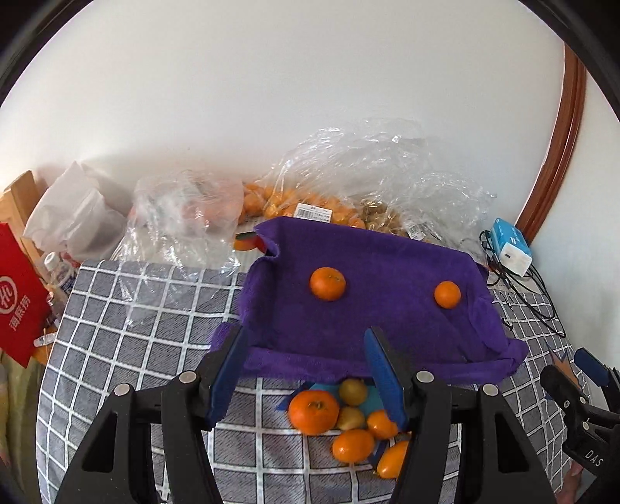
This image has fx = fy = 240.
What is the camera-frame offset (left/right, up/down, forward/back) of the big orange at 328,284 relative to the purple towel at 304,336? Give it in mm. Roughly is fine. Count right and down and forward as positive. [+26, -54, +21]
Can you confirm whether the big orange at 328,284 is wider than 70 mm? No
